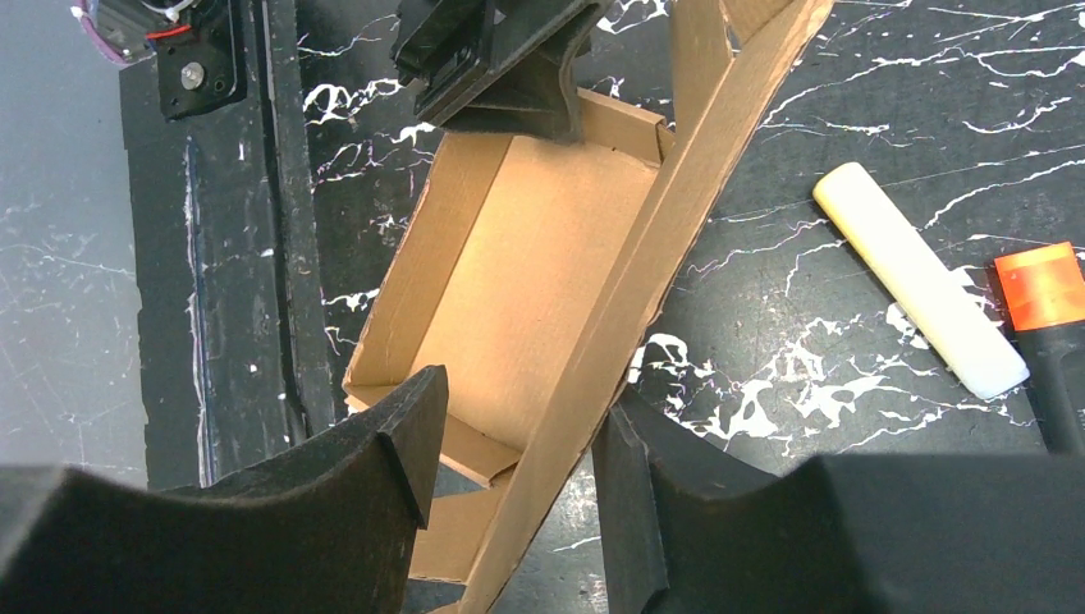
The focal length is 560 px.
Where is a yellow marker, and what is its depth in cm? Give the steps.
Pixel: (978, 352)
Edge pixels: (829, 173), (1008, 390)
Apparent size = √((1008 − 829)² + (390 − 173)²) = 281 px
Actual size ≈ 11.8 cm
Depth = focal length × actual size / apparent size = 560 × 11.8 / 281 = 23.5 cm
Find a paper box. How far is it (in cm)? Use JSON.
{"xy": [552, 233], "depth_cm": 30.6}
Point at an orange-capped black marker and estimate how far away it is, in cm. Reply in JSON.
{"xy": [1042, 280], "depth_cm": 22.8}
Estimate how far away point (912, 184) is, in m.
0.258
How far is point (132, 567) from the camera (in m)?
0.039
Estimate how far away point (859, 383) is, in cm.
25.9
